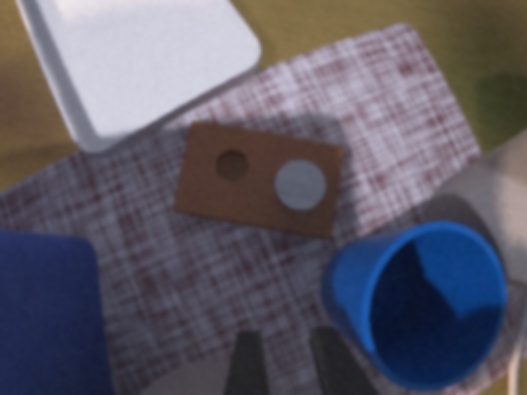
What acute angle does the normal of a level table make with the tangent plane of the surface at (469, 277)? 2 degrees
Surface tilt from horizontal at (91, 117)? 0 degrees
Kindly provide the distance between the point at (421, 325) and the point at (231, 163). 0.11 meters
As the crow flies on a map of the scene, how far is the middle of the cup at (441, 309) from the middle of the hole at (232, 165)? 0.09 meters
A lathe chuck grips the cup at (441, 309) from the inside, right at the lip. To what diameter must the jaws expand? 0.05 meters
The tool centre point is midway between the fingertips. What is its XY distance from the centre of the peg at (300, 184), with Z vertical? 0.05 meters
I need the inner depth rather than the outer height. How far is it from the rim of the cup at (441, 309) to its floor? 0.07 meters
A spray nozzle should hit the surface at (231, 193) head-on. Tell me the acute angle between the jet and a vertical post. 0 degrees
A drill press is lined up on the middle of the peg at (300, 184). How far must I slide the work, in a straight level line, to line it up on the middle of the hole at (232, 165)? 0.03 meters
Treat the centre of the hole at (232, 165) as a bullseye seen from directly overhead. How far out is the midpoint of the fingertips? 0.07 meters
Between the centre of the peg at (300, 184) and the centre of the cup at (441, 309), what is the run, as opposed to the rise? 0.06 meters
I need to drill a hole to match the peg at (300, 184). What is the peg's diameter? 0.02 meters
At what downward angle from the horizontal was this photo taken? 82 degrees
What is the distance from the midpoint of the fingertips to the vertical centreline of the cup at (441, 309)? 0.05 meters
